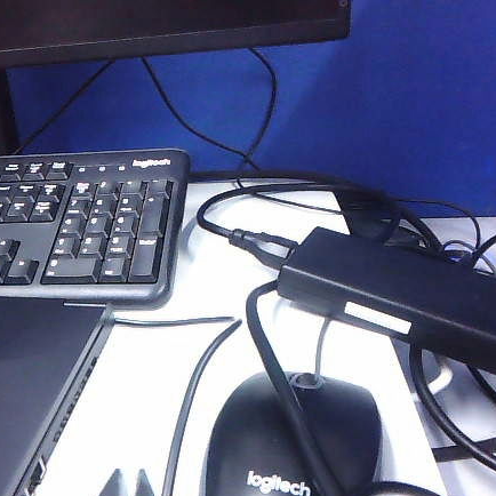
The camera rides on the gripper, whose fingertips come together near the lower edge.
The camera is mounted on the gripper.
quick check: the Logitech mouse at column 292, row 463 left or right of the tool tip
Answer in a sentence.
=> Aligning the TCP with the Logitech mouse at column 292, row 463 requires a shift to the right.
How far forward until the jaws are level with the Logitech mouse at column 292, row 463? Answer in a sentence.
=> Looking down the gripper's axis, the fingertips are behind the Logitech mouse at column 292, row 463 by 5 cm.
